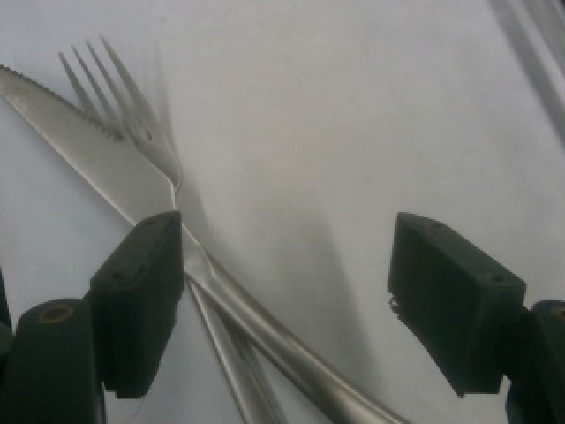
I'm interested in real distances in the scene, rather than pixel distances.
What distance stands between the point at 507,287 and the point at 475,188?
0.090 metres

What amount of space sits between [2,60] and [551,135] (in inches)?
8.96

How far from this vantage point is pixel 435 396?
5.37 inches

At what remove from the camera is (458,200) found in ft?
0.489

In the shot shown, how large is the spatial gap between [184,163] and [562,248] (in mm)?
144

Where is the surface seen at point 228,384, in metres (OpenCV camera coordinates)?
(-0.019, 0.061, 0.135)

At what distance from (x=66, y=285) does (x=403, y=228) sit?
12.3cm

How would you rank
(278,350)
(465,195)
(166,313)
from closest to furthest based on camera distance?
(166,313)
(278,350)
(465,195)

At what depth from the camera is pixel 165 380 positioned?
135mm

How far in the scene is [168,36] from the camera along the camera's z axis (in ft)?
0.525

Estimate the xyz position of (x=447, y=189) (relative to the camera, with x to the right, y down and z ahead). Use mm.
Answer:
(62, -8, 150)

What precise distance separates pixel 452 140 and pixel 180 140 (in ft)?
0.349

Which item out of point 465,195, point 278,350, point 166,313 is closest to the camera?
point 166,313

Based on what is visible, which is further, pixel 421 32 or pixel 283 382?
pixel 421 32

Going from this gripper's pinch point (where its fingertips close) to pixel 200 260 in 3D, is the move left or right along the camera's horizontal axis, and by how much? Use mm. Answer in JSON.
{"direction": "left", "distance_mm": 28}

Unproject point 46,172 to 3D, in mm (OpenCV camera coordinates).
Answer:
(-96, -16, 148)

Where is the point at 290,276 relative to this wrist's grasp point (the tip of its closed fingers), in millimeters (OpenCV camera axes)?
(3, 17, 30)

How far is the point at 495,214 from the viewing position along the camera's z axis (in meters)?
0.149

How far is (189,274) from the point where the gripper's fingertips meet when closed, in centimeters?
4.0

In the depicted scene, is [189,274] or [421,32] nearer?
[189,274]

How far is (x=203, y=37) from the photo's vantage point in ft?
0.525

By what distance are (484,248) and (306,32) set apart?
11.0 centimetres

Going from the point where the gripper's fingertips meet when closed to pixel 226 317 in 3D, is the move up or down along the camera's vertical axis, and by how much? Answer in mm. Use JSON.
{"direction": "down", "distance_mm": 30}

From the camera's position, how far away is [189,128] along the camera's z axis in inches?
6.01

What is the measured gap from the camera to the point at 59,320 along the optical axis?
0.060 m

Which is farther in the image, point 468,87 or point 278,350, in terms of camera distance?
point 468,87

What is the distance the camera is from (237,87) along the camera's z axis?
0.156 metres
